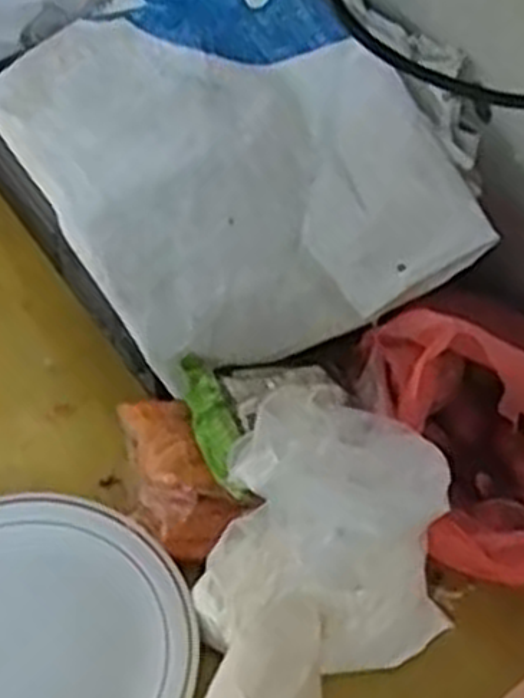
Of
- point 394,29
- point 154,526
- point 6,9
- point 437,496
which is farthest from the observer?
point 6,9

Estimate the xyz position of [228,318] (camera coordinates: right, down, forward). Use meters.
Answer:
(-0.023, -0.022, 0.764)

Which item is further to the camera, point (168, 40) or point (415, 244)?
point (168, 40)

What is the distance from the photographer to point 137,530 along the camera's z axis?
29.06 inches

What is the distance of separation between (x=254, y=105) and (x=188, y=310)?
167 mm

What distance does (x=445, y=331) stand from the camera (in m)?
0.752

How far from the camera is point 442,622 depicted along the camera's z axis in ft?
2.401

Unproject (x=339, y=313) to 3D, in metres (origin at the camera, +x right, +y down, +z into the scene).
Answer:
(0.055, -0.025, 0.771)

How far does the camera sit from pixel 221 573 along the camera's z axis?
27.29 inches

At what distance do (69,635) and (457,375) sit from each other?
326 millimetres

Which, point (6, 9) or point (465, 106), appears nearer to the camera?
point (465, 106)

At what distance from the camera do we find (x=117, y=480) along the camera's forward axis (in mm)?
796

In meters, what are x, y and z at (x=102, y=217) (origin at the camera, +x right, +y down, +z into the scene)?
(-0.118, -0.097, 0.799)

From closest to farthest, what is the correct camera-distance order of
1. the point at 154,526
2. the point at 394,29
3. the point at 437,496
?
1. the point at 437,496
2. the point at 154,526
3. the point at 394,29

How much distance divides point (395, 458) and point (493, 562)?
11.2cm

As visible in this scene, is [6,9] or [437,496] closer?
[437,496]

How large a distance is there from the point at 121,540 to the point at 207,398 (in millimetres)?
114

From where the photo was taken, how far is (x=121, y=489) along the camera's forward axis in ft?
2.607

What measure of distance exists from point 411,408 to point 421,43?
0.907 ft

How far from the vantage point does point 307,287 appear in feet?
2.539

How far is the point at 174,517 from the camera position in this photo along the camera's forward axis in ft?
2.423

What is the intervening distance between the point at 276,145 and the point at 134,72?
0.134 metres

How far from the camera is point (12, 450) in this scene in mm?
807
